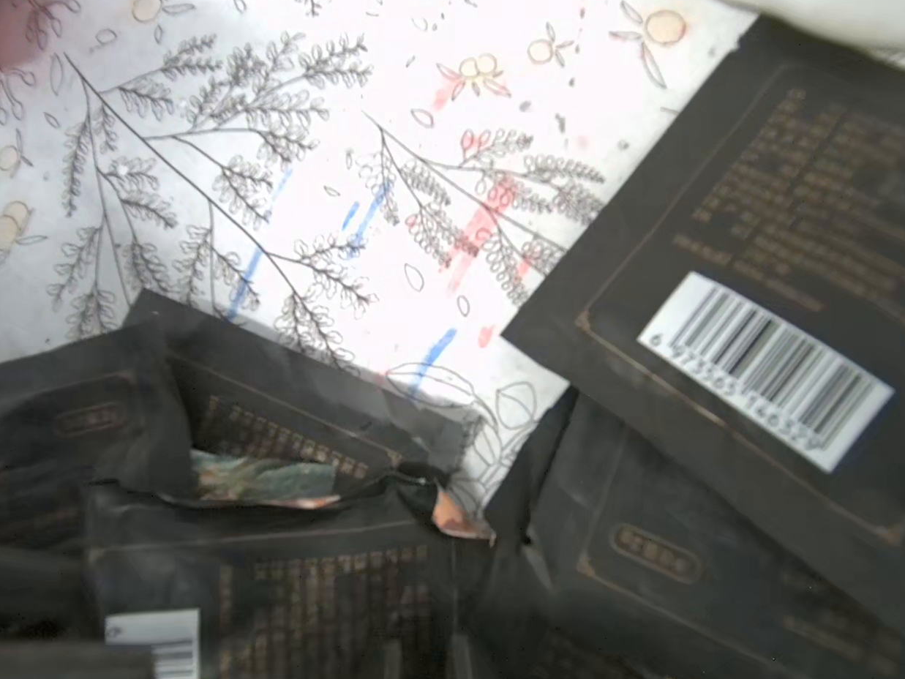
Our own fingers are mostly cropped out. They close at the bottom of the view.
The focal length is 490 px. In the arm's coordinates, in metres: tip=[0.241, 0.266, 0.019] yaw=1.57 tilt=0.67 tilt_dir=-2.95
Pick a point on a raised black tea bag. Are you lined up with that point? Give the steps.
Raised black tea bag: pixel (306, 601)
Where the gripper would land if it went straight down: (427, 667)
Gap right in the image ~ -0.023 m
Gap up in the image ~ 0.011 m
Image right, in the arm's axes = (cos(yaw), sin(yaw)) = (cos(1.57), sin(1.57)) = (0.001, 1.000)
Image up, in the arm's axes = (-sin(yaw), cos(yaw)) = (-1.000, 0.001)
Move = gap right * image right + gap up * image up = -0.023 * (0.001, 1.000) + 0.011 * (-1.000, 0.001) = (-0.011, -0.023) m
Goal = tip + move = (0.241, 0.266) + (-0.011, -0.023) = (0.230, 0.243) m
Distance to move = sqrt((-0.011)**2 + (-0.023)**2) = 0.025 m
Lined up (within 0.02 m)? 0.025 >= 0.02, so no
